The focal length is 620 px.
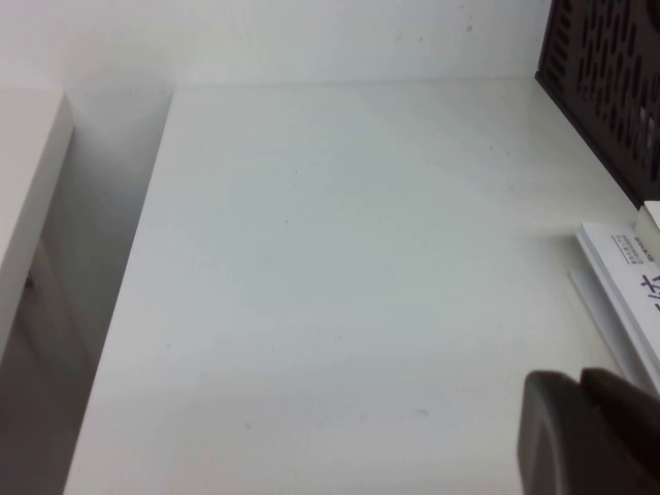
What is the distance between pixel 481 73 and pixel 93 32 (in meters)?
0.35

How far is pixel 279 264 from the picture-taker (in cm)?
38.4

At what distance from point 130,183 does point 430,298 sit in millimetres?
391

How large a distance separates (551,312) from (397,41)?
12.43 inches

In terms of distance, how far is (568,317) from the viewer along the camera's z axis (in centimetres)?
35.2

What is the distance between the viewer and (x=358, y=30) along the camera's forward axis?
0.56m

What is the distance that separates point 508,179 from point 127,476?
32.8 centimetres

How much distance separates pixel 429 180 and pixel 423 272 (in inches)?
4.11

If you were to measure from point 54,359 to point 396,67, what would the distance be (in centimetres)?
47.6

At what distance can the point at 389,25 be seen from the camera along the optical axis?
21.85 inches

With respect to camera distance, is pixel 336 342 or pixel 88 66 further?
pixel 88 66

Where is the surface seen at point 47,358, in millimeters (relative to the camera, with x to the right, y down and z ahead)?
(-301, 111, 681)

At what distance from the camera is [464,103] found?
55.3 cm

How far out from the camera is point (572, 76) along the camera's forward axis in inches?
20.64

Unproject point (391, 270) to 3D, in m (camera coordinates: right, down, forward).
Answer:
(0.040, 0.009, 0.380)

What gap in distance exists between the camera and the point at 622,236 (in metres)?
0.38

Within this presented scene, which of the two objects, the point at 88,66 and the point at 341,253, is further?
the point at 88,66

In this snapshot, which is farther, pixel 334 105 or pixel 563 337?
pixel 334 105

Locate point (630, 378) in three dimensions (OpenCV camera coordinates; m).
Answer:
(0.154, 0.063, 0.318)

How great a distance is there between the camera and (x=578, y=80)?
20.34 inches

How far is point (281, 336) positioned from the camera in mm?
338
